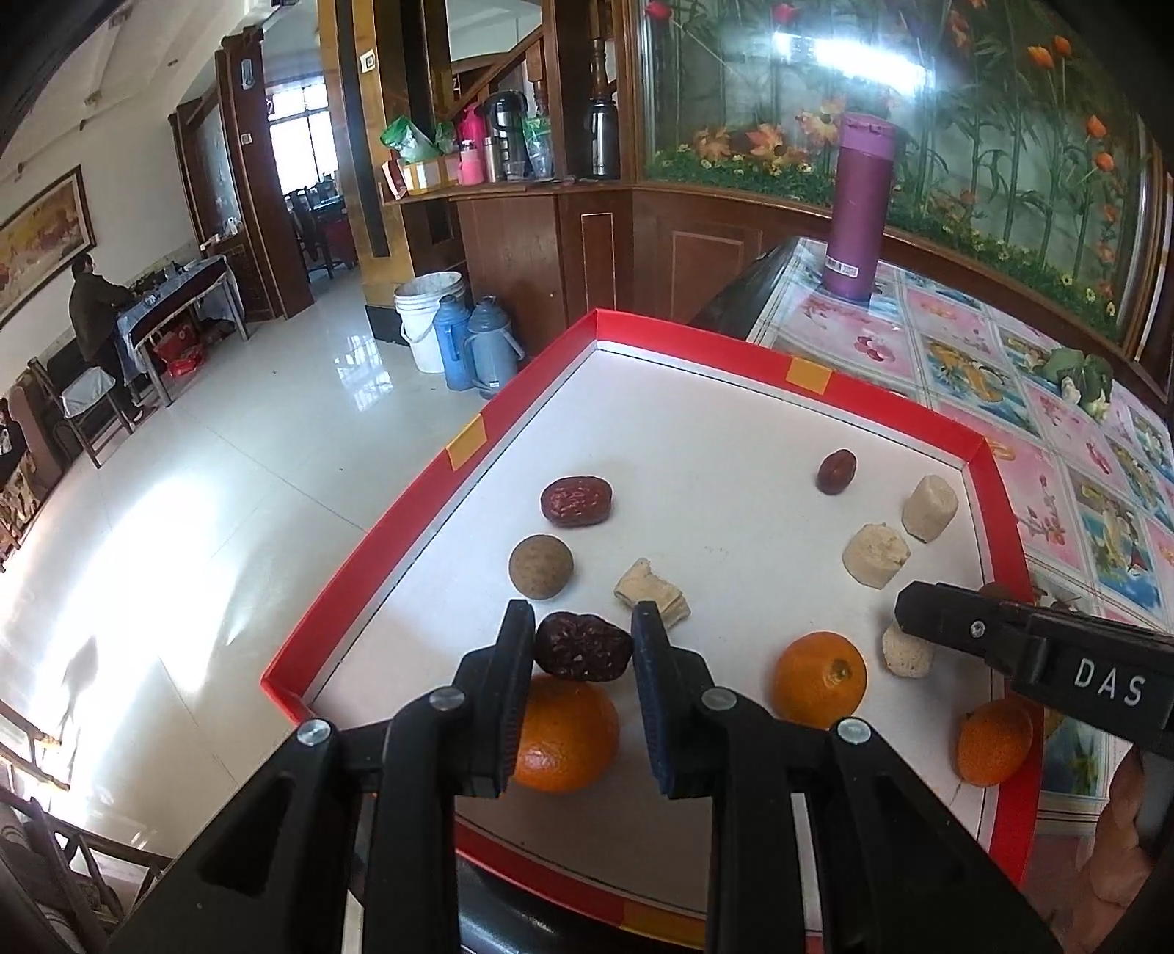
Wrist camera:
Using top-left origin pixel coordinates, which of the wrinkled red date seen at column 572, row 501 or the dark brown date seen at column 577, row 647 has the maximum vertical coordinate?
the dark brown date

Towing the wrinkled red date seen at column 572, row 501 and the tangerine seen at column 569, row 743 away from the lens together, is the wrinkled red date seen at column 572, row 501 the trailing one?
no

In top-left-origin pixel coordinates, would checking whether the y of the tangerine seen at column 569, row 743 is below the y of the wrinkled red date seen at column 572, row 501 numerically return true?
no

